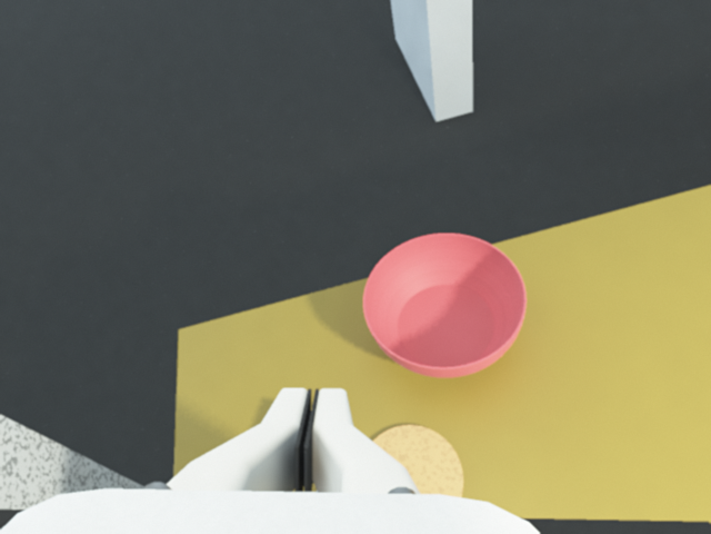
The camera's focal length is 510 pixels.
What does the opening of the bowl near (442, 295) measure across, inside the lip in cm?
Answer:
14.7 cm
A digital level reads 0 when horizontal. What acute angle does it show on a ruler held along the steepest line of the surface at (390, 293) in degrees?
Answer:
54°
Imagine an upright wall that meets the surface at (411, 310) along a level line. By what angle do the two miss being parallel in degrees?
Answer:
90°
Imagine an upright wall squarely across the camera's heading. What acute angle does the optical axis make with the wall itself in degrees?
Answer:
38°
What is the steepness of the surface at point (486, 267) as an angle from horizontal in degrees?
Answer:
64°
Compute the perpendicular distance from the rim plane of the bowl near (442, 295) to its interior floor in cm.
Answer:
5.3 cm
